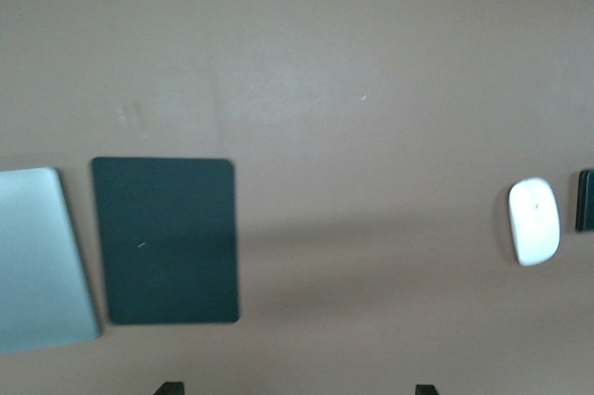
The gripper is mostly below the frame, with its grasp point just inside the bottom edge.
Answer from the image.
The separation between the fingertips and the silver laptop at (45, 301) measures 17 inches.
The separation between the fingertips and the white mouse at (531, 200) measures 17 inches.
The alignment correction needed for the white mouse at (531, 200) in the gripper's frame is 11 inches to the right and 4 inches up.
